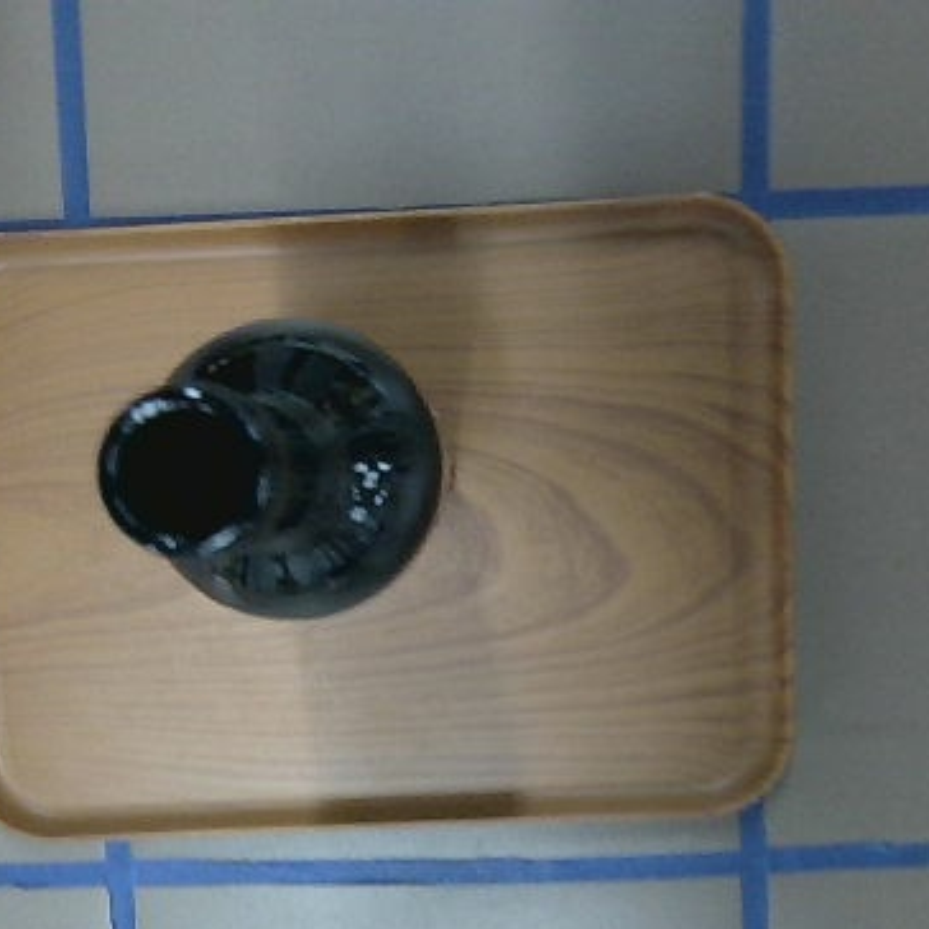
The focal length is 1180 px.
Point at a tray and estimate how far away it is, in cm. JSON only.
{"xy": [578, 652], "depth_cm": 43.6}
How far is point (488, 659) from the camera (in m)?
0.44
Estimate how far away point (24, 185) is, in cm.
42.2
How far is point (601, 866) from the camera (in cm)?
44.9
